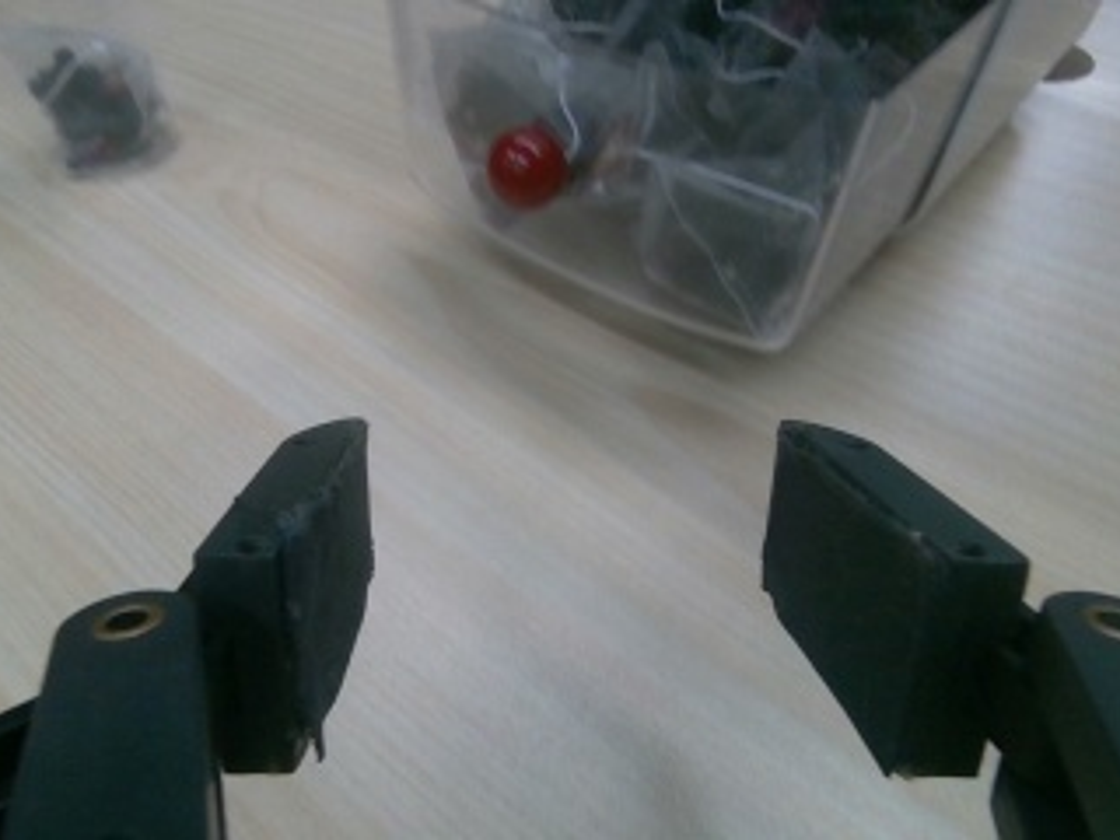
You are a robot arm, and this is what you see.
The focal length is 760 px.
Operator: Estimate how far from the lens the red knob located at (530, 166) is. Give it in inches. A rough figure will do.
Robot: 6
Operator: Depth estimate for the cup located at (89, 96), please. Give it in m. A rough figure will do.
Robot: 0.25
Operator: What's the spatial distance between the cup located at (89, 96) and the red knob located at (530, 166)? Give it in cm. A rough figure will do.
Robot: 17
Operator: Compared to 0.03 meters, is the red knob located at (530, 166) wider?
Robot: no
